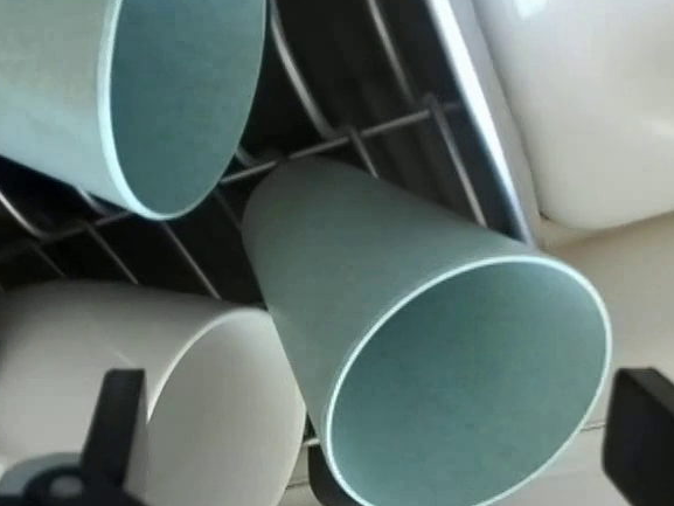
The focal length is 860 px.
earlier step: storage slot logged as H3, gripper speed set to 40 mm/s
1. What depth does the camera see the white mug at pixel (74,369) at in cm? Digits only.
29.2
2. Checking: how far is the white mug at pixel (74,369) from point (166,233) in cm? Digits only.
8.5
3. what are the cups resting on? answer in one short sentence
they're resting on a wire rack with a dark area beneath it.
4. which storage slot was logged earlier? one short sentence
the storage slot logged was H3.
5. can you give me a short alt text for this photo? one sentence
a close-up of pale green and white cups lying on their sides, seen from a robot gripper.
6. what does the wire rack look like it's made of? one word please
metal
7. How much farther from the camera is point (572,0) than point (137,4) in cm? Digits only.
7.0
